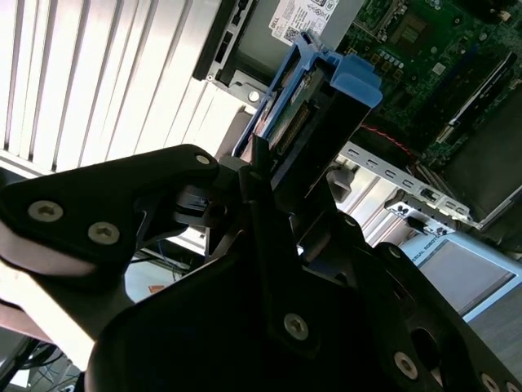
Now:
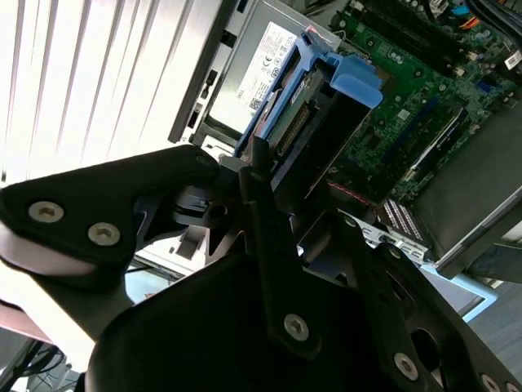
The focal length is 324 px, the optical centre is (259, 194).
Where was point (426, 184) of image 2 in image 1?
[460, 147]
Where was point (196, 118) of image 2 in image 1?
[225, 51]
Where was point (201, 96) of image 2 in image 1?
[231, 23]
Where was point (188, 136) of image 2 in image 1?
[214, 72]
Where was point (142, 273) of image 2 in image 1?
[145, 263]
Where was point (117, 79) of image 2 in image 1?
[130, 33]
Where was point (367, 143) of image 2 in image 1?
[397, 101]
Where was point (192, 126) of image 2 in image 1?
[220, 60]
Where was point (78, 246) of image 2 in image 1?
on the gripper
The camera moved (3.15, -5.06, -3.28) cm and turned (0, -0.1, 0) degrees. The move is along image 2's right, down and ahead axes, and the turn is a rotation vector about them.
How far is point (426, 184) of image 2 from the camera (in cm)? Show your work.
Same point in image 1: (460, 147)
Lens distortion: small
With the camera's turn undone = (460, 147) rotated by (0, 0.1, 0) degrees = (461, 147)
Parallax in y = 147 − 184 = -37 px
Pixels from centre = 147 − 194 = -47 px
Depth = (focal length × move down − pixels from centre × move ahead) ÷ parallax = (324 × (-5.06) − (-47) × (-3.28)) ÷ (-37) = (-1639.44 − 154.16) ÷ (-37) = -1793.6 ÷ (-37) = 48.5 cm
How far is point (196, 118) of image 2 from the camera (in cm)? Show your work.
Same point in image 1: (225, 51)
Lens distortion: small
With the camera's turn undone = (225, 51) rotated by (0, 0.1, 0) degrees = (226, 51)
Parallax in y = 51 − 118 = -67 px
Pixels from centre = 51 − 194 = -143 px
Depth = (focal length × move down − pixels from centre × move ahead) ÷ parallax = (324 × (-5.06) − (-143) × (-3.28)) ÷ (-67) = (-1639.44 − 469.04) ÷ (-67) = -2108.48 ÷ (-67) = 31.5 cm
